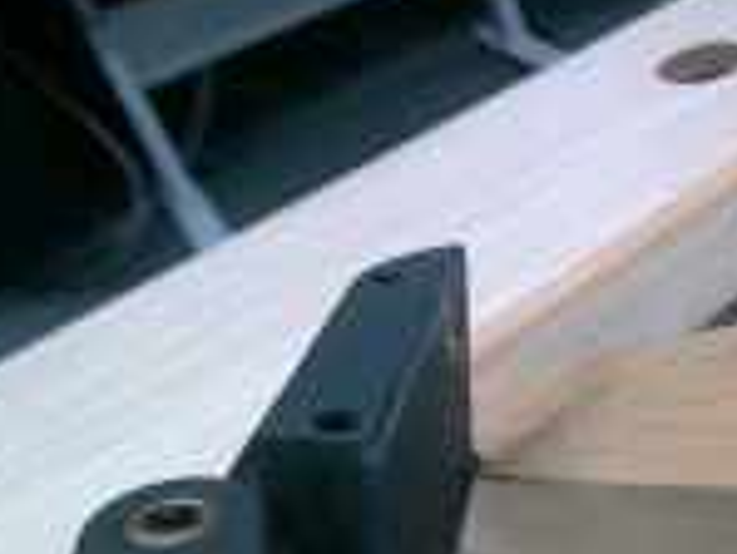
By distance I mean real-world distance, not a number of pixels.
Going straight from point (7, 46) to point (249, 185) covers 0.48 m.
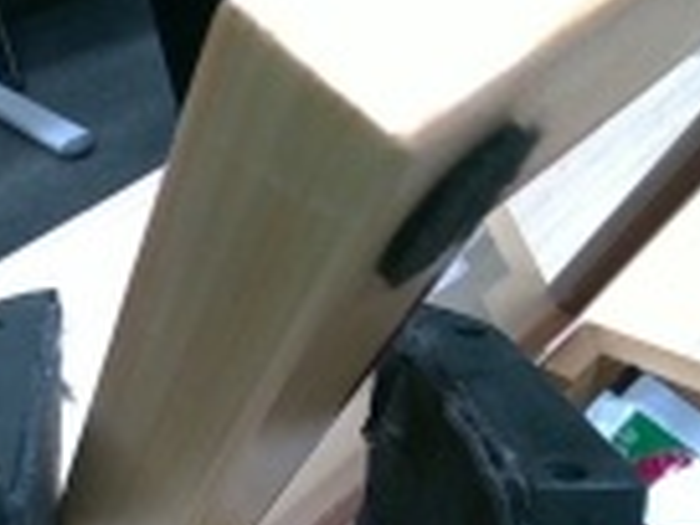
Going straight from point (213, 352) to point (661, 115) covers 0.58 m.
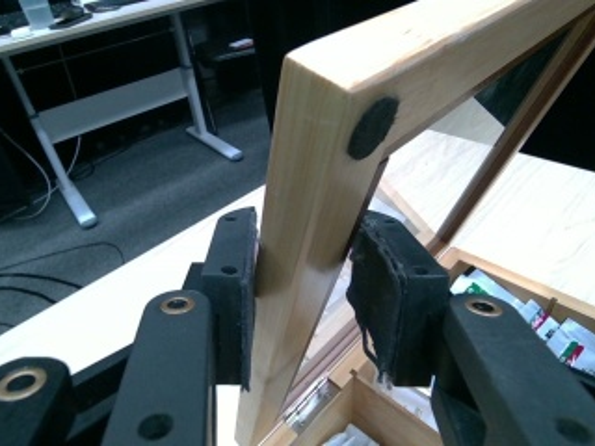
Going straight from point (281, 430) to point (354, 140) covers 0.21 m.
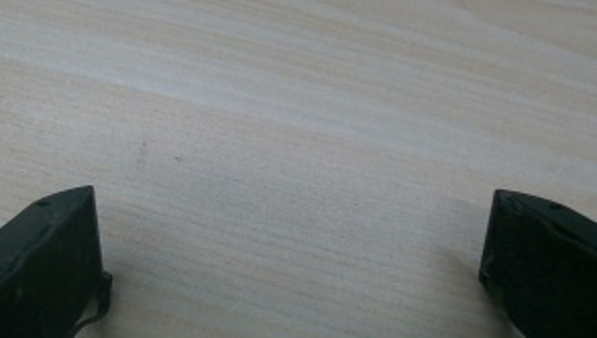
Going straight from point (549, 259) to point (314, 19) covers 0.10 m.
